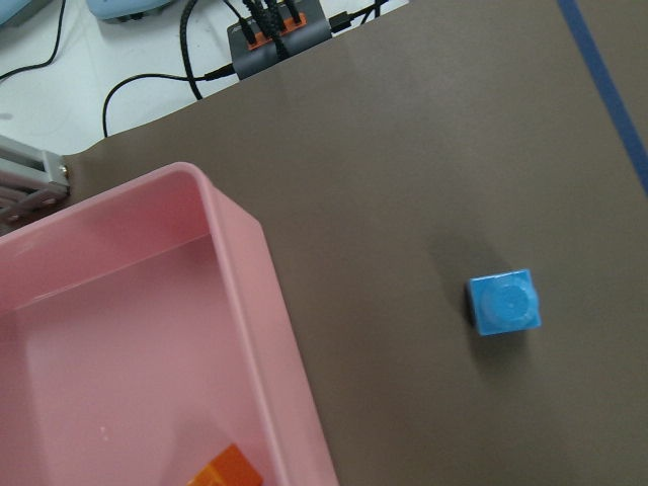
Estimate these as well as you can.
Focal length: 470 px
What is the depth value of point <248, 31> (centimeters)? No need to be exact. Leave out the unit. 42
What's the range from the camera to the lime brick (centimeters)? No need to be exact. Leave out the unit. not in view
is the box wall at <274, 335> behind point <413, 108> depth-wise no
